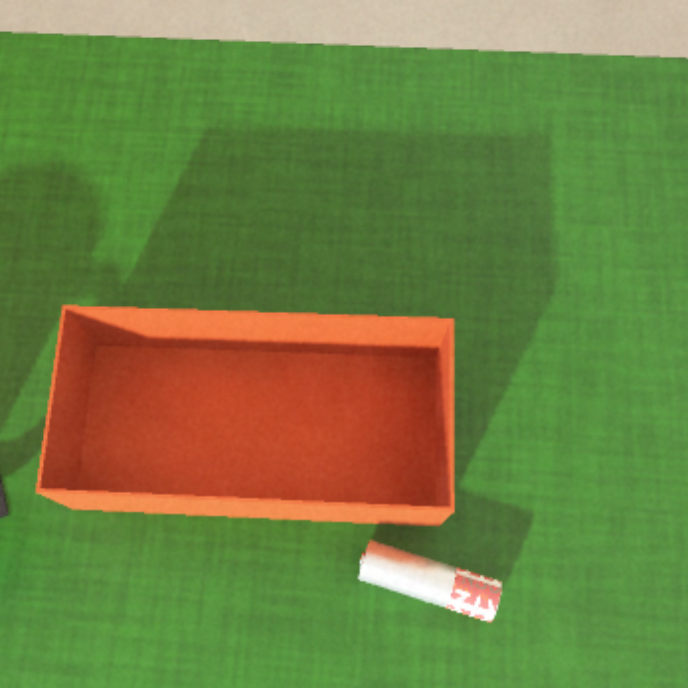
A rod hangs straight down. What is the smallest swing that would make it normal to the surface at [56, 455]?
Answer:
About 90°
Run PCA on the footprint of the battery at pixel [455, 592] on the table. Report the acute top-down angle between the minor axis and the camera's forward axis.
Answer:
About 17°
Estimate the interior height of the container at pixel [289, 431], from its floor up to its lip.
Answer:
About 6 cm
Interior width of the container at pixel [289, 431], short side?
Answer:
About 9 cm
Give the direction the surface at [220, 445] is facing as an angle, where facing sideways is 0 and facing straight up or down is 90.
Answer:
About 90°
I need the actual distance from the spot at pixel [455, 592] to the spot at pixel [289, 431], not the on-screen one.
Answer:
About 12 cm
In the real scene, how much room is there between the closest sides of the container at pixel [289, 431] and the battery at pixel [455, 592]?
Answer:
About 1 cm
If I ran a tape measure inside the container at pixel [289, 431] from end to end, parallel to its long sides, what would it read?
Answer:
About 20 cm
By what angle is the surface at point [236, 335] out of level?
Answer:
About 90°
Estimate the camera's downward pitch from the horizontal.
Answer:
About 71°
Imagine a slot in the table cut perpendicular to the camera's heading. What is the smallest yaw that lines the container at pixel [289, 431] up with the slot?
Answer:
About 2°
